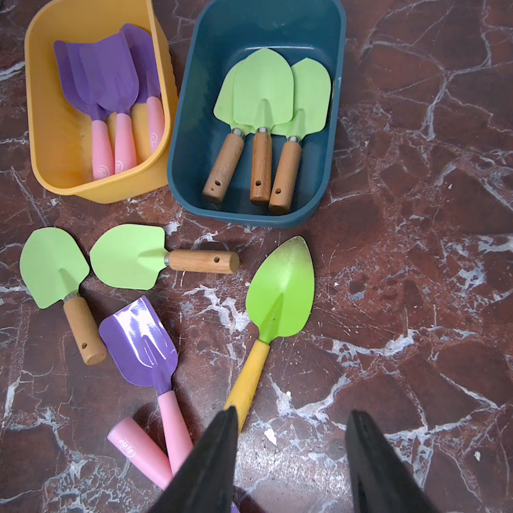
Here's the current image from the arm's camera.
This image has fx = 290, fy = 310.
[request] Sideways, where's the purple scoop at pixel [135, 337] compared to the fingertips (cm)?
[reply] left: 17.4
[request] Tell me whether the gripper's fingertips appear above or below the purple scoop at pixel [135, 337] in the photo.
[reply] below
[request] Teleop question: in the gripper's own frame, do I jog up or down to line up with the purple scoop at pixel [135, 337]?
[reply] down
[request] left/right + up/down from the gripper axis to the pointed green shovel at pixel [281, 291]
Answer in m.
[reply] left: 0.013 / down: 0.086
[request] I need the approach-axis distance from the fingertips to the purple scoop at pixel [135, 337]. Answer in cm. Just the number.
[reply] 18.7
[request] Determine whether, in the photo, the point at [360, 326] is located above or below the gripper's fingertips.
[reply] above
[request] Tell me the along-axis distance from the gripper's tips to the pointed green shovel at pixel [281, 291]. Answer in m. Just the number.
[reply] 0.209
